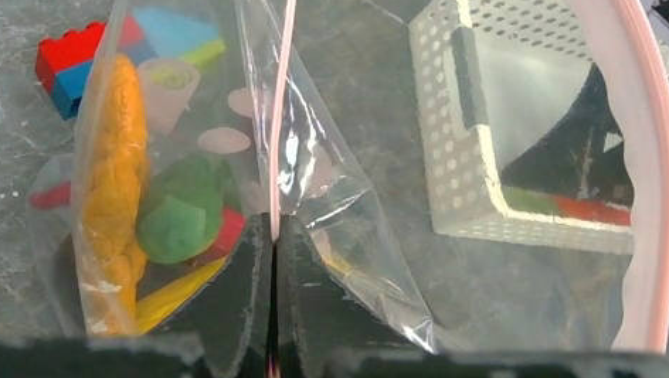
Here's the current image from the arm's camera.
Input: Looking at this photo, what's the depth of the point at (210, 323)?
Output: 3.3 inches
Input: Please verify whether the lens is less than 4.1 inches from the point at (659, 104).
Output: No
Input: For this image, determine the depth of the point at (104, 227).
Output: 7.2 inches
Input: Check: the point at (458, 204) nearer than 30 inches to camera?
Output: Yes
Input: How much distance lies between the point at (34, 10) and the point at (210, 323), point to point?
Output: 14.5 inches
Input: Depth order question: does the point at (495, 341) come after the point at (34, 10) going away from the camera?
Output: Yes
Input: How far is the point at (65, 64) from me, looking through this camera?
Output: 13.6 inches
